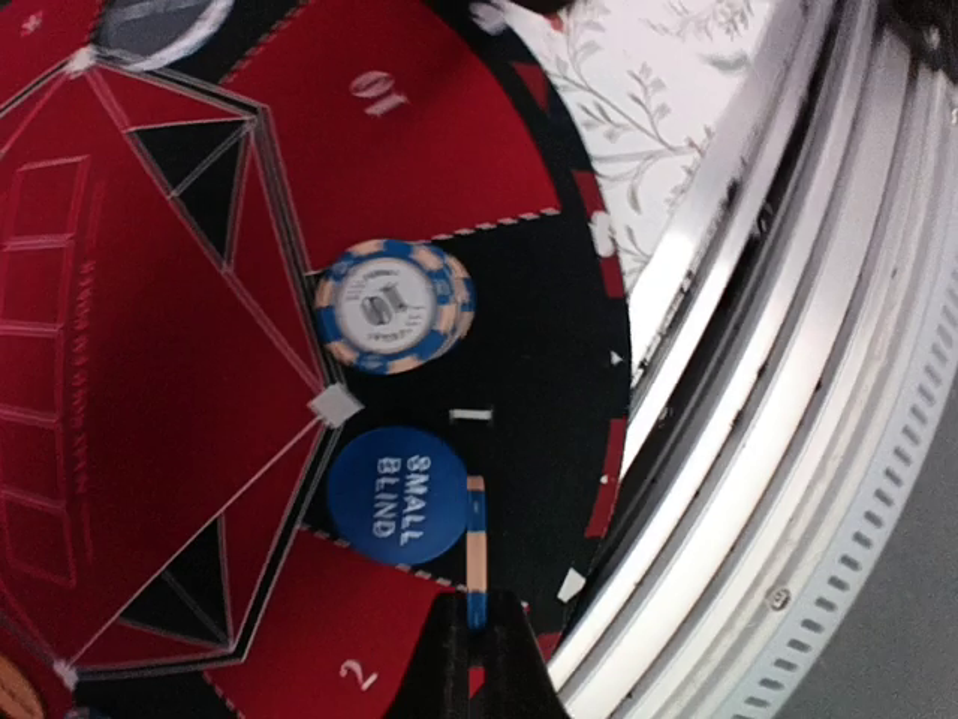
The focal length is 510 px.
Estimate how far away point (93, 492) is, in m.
0.161
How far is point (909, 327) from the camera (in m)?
0.176
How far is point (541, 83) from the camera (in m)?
0.169
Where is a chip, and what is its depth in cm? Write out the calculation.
Position in the image: (386, 306)
Opposite edges: (316, 307), (457, 307)
Size in the image = 457 - 316 = 141 px
True size ≈ 4.2 cm
Distance from the camera = focal length · true size / size in the image = 510 · 4.2 / 141 = 15.2 cm
